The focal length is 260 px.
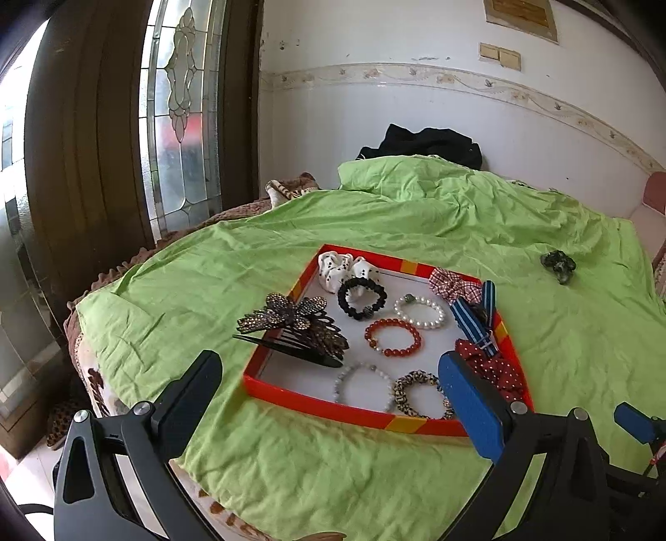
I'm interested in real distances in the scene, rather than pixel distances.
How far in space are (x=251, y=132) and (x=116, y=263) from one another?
80.1 cm

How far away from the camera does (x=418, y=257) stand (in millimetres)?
465

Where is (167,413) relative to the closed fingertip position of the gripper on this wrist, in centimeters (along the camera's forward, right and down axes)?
(-7.1, -5.1, 0.7)

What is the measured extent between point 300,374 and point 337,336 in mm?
49

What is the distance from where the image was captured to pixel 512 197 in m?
0.548

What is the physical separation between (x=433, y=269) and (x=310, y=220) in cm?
30.4

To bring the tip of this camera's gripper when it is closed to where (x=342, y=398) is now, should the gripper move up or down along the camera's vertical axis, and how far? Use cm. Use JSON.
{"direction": "down", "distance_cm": 6.8}

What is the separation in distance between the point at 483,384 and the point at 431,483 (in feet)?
0.416

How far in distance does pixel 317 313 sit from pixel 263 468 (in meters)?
0.133

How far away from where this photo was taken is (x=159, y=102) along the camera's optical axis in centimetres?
57.2

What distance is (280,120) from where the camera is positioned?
40.97 inches

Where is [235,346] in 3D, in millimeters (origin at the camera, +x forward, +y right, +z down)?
(243, -98, 69)

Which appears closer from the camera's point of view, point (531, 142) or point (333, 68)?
point (531, 142)

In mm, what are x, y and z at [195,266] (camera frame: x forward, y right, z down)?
(366, -215, -19)

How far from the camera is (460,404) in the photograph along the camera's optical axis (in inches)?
3.15

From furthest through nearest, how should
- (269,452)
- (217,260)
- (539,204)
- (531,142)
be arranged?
(531,142)
(539,204)
(217,260)
(269,452)

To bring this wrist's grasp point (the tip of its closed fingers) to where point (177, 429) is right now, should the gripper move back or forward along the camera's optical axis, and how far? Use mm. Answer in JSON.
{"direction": "back", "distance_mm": 69}

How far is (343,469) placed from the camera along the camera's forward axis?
146 millimetres

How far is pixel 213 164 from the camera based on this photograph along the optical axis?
0.896 m

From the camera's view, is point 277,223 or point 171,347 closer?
point 171,347

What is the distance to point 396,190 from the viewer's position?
0.683 metres

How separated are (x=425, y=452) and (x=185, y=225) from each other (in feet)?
3.359

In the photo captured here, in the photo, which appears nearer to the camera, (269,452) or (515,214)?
(269,452)

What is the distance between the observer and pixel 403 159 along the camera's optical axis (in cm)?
66.5

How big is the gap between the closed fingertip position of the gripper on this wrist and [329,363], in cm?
10.6

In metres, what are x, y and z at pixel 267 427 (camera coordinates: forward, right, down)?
(0.172, -0.050, 0.116)

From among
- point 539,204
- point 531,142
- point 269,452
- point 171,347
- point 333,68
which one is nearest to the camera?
point 269,452
